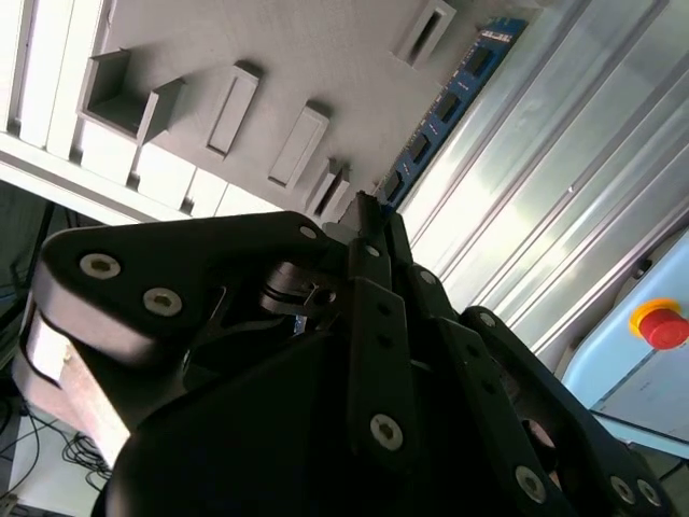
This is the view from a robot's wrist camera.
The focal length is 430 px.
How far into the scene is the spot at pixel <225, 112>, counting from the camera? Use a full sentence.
Looking through the camera, the spot at pixel <225, 112> is about 0.259 m away.
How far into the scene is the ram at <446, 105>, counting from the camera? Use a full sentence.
Looking through the camera, the ram at <446, 105> is about 0.153 m away.
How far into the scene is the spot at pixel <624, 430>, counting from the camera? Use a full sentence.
Looking through the camera, the spot at pixel <624, 430> is about 0.385 m away.
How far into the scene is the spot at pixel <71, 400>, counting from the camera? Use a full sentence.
Looking through the camera, the spot at pixel <71, 400> is about 0.074 m away.
